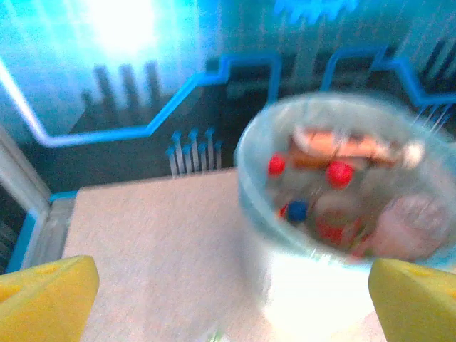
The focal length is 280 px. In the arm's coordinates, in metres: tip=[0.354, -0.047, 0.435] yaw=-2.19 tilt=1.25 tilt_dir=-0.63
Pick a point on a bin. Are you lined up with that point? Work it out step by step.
Bin: at (245, 171)
Spot straight below the gripper: below the image
Offset right in the image ≈ 0.018 m
Offset up in the image ≈ 0.166 m
Image right, in the arm's axes = (cos(yaw), sin(yaw)) = (cos(-2.19), sin(-2.19)) = (-0.580, -0.814)
Image up, in the arm's axes = (-sin(yaw), cos(yaw)) = (0.814, -0.580)
Move = offset right × image right + offset up × image up = 0.018 × (-0.580, -0.814) + 0.166 × (0.814, -0.580) = (0.125, -0.111) m
Target = tip + move = (0.354, -0.047) + (0.125, -0.111) = (0.479, -0.158) m
Distance to move = √(0.125² + (-0.111)²) = 0.167 m
Lined up (within 0.02 m)? 0.167 ≥ 0.02, so no
